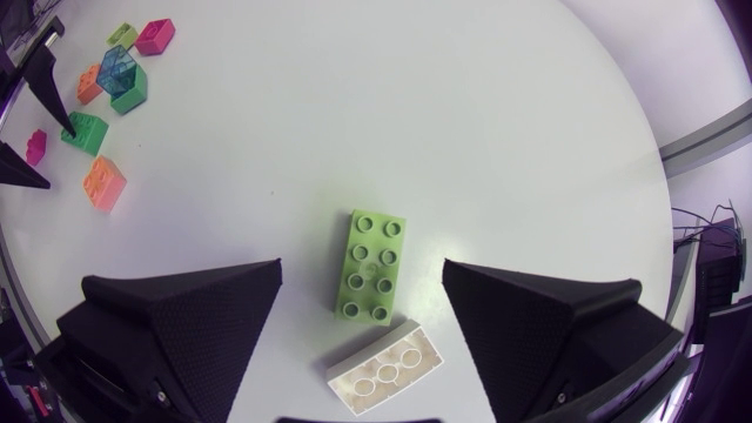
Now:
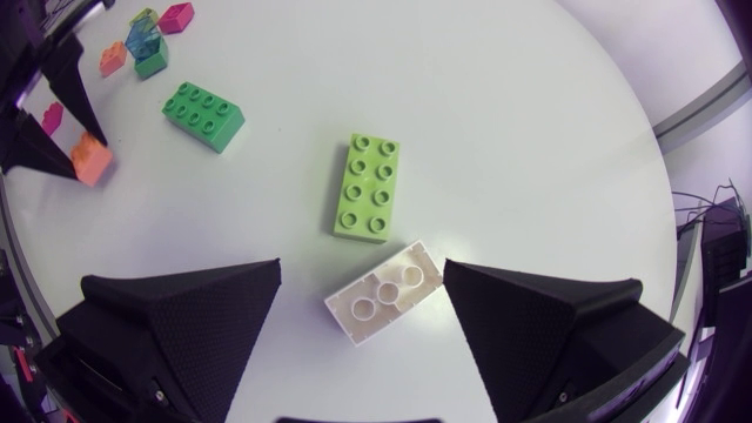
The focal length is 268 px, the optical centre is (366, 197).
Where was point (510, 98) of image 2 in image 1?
[527, 141]
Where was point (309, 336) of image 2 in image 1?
[312, 398]
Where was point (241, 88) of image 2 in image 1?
[228, 134]
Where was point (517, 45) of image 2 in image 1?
[536, 71]
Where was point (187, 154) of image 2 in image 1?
[174, 214]
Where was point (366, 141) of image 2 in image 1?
[369, 219]
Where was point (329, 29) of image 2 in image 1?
[328, 55]
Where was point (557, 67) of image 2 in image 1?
[575, 95]
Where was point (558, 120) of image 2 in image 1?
[573, 162]
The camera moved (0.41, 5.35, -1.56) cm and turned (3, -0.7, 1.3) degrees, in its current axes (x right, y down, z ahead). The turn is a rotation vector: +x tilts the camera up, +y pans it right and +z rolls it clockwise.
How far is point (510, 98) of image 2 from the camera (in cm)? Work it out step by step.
In image 1: (527, 141)
Lens distortion: too large to triangulate
Depth by eye ≈ 21.9 cm
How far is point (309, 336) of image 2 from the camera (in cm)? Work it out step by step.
In image 1: (312, 398)
Lens distortion: too large to triangulate
Depth by eye ≈ 14.4 cm
